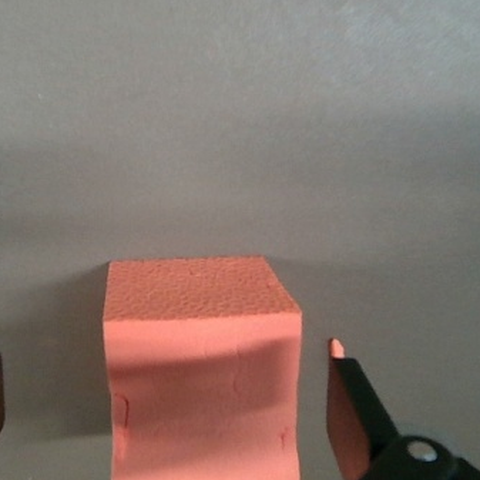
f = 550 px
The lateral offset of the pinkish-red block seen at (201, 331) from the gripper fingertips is 0.4 in to the right.
